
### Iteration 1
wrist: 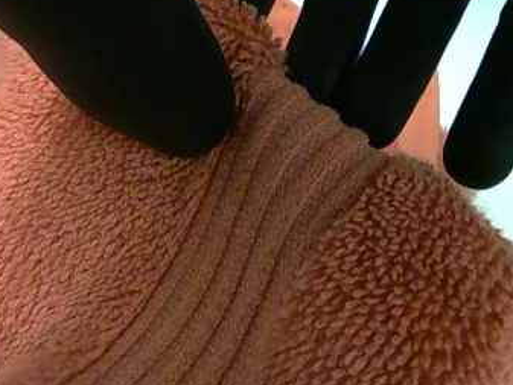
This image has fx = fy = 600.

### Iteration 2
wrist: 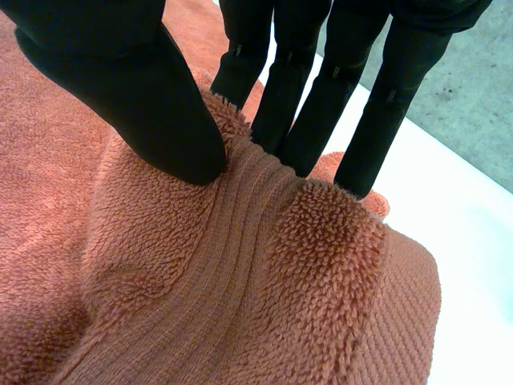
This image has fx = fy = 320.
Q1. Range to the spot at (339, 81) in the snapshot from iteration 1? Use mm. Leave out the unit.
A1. 142


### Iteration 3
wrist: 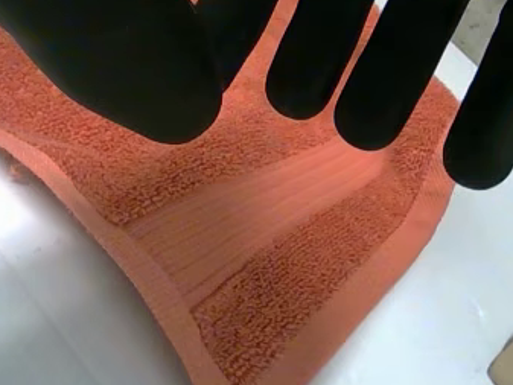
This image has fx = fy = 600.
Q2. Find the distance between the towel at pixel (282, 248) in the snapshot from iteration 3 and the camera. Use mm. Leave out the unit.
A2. 222

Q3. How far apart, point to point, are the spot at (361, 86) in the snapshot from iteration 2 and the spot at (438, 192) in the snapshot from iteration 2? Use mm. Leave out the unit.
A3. 340

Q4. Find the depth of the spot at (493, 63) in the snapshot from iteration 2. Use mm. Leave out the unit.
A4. 510

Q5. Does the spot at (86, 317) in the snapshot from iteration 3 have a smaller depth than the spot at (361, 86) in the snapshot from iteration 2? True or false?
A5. True.

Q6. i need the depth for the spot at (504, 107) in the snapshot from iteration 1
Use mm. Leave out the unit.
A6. 126

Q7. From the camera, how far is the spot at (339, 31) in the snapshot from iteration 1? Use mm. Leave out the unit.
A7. 139

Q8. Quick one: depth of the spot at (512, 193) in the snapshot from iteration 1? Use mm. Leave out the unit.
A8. 278

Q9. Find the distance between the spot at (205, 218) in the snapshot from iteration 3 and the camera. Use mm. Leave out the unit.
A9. 211

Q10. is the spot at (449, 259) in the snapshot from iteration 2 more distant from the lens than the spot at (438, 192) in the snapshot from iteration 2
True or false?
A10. False.

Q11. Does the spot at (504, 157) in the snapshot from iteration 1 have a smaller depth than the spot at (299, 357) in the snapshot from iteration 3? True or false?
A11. True.

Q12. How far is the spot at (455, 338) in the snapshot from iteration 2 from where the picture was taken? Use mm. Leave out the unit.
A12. 195

